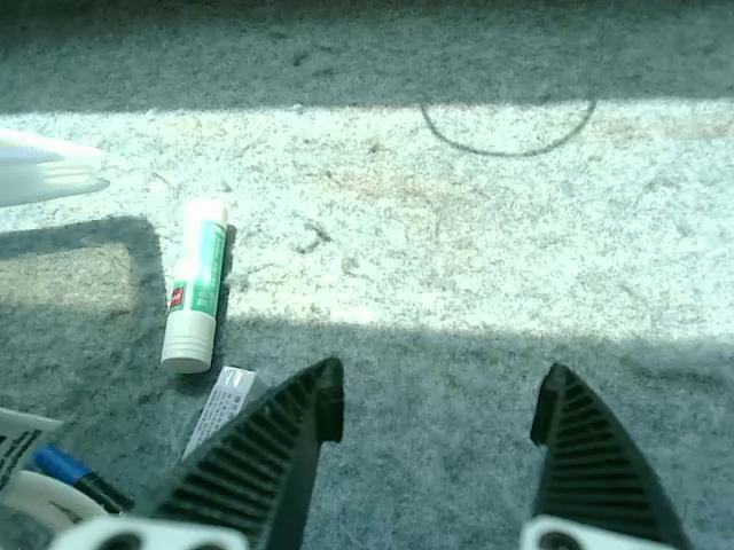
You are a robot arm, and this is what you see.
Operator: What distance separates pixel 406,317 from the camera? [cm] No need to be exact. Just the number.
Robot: 22
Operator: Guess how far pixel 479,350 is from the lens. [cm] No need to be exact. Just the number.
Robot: 21
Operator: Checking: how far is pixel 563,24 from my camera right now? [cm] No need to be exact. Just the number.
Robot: 30
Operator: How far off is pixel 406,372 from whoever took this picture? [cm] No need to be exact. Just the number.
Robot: 21
